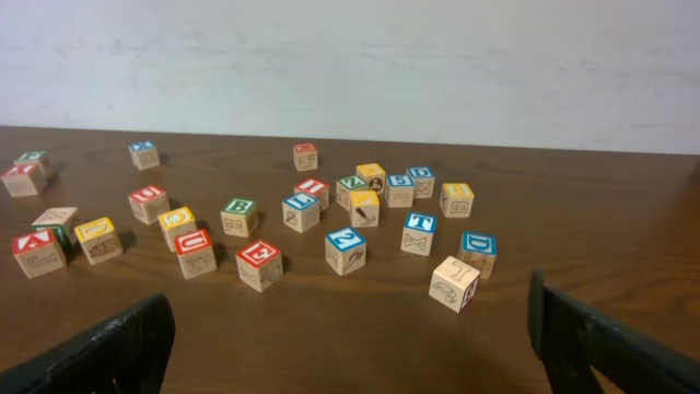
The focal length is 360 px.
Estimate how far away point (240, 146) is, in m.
0.586
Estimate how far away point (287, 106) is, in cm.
60.0
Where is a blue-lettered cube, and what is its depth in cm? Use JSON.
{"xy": [346, 244], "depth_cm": 33.0}
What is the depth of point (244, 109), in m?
0.607
